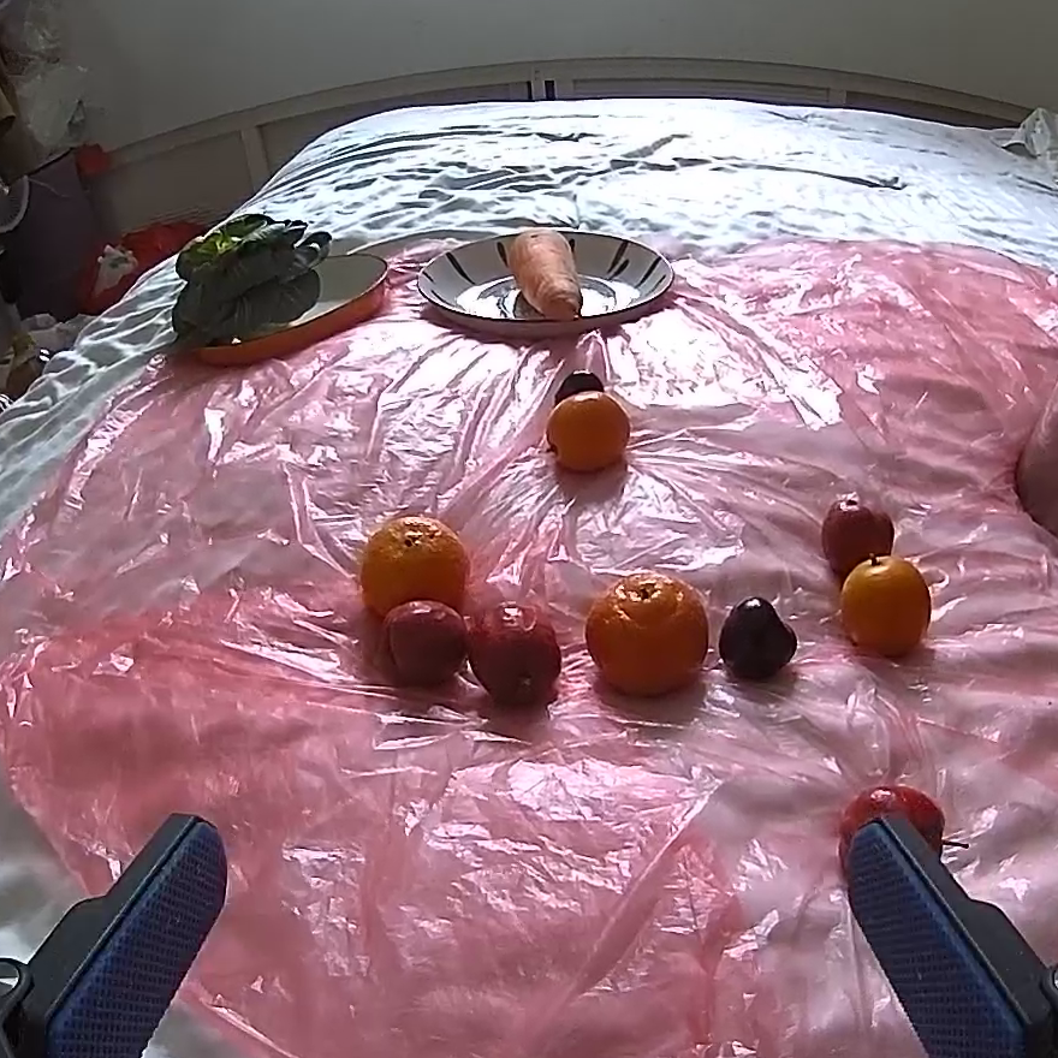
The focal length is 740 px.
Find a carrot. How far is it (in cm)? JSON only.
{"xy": [541, 266], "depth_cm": 46.9}
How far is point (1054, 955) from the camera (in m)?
0.157
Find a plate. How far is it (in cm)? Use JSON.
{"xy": [468, 281], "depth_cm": 56.9}
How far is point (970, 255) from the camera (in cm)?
52.9
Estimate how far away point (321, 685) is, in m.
0.269
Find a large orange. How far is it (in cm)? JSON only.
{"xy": [648, 635], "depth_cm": 25.5}
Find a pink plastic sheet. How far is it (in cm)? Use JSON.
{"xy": [562, 955], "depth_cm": 18.4}
